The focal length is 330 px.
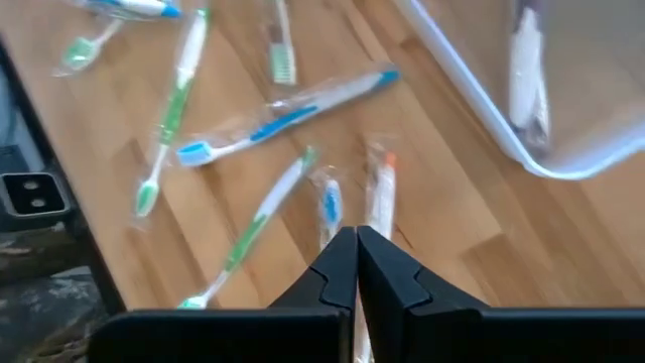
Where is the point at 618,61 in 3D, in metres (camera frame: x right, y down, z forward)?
(0.170, -0.071, 0.191)

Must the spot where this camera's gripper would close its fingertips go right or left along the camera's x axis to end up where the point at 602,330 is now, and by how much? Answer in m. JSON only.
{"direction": "right", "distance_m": 0.019}

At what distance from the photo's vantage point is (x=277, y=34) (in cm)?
25.0

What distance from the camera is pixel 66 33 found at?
0.317m

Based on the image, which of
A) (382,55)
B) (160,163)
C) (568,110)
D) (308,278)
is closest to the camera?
(308,278)

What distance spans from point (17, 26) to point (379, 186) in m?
0.408

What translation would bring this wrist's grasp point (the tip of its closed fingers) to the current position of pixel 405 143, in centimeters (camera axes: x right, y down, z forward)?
(4.2, -4.5, 11.7)

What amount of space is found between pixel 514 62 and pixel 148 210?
298 mm

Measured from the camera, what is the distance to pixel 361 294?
0.092 metres

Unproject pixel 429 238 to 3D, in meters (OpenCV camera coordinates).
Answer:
(0.069, 0.039, 0.223)

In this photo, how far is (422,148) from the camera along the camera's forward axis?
0.733ft

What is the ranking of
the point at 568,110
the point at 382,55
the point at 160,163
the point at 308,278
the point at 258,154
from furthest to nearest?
the point at 160,163
the point at 258,154
the point at 382,55
the point at 568,110
the point at 308,278

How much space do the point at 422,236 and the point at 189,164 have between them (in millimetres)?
191

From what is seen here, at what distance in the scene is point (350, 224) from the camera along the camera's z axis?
0.239 m

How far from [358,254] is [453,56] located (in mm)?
182

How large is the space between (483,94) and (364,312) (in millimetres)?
175

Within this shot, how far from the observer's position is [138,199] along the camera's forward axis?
0.925 ft

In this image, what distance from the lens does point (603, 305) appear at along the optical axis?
19.4 centimetres

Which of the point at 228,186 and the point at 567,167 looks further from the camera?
the point at 228,186

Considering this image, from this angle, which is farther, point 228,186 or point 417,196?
point 228,186

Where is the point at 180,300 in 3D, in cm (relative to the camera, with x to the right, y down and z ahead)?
(-12.9, 10.4, 28.3)

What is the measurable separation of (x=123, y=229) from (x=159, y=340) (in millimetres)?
318

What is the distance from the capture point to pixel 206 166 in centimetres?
27.3

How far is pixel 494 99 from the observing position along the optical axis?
0.206 metres

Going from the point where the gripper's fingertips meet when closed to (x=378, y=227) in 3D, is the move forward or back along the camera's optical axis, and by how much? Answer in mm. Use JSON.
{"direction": "forward", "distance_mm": 117}

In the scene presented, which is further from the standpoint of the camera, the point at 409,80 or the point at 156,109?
the point at 156,109

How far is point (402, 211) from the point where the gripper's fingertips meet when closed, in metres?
0.125
